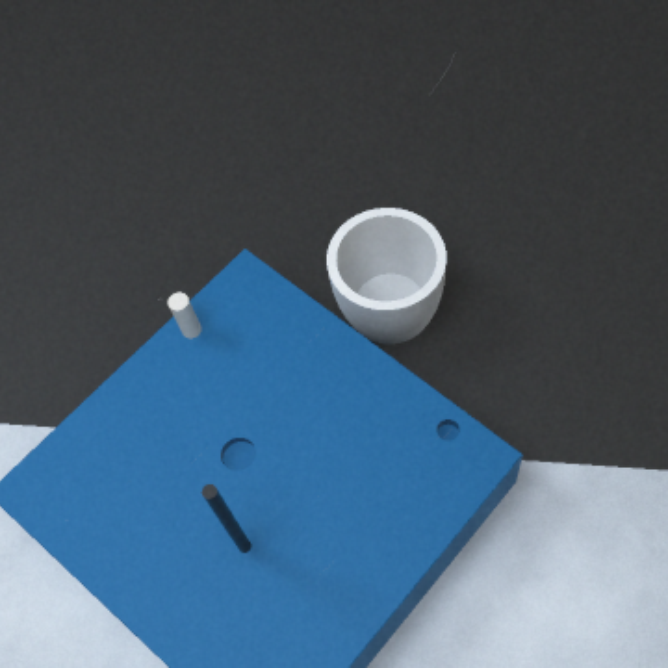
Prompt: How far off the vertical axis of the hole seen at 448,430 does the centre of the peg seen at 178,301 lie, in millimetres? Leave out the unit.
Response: 120

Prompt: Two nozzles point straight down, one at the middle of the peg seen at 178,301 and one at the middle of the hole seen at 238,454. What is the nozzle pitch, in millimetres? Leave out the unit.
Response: 62

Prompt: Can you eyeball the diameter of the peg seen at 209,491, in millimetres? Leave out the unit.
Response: 5

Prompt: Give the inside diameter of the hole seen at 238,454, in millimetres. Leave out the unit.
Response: 14

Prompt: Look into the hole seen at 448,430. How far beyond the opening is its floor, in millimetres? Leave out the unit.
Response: 6

